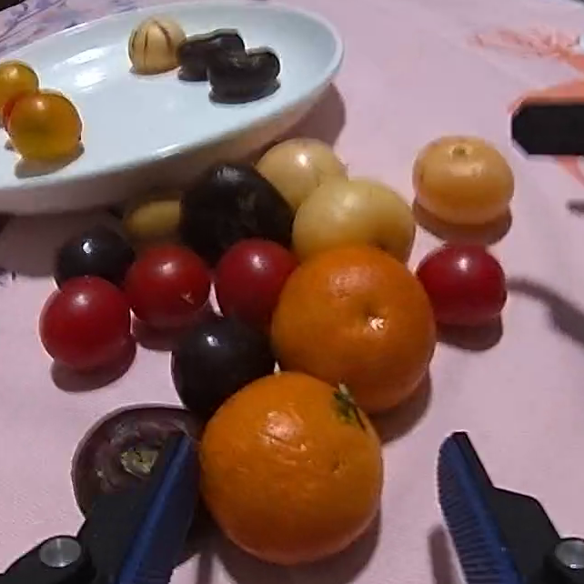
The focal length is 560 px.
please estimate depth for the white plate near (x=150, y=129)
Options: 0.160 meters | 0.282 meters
0.282 meters

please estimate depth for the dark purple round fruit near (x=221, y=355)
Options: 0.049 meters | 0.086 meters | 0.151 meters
0.151 meters

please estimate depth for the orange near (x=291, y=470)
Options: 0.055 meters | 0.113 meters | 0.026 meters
0.113 meters

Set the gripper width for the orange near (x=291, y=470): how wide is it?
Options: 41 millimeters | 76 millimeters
41 millimeters

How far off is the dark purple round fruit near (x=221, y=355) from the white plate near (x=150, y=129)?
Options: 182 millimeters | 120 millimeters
182 millimeters

